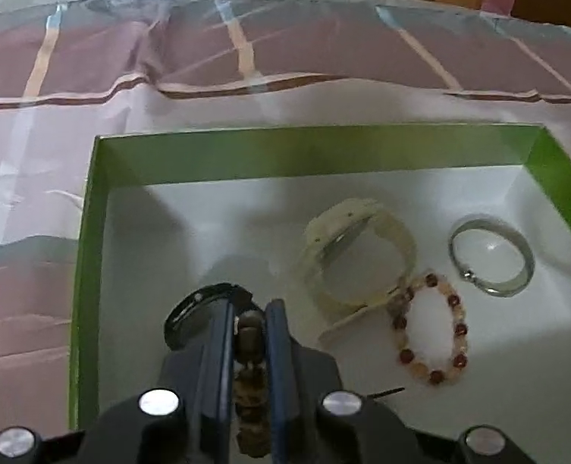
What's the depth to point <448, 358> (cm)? It's about 23.3 cm away.
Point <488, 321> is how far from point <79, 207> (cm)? roughly 25.4 cm
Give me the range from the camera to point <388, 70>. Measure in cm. Roughly 43.2 cm from the viewpoint.
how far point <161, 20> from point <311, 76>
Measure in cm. Around 18.1 cm, point to point.
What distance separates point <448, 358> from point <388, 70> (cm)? Close to 30.2 cm.
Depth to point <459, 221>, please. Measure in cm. 29.4 cm.
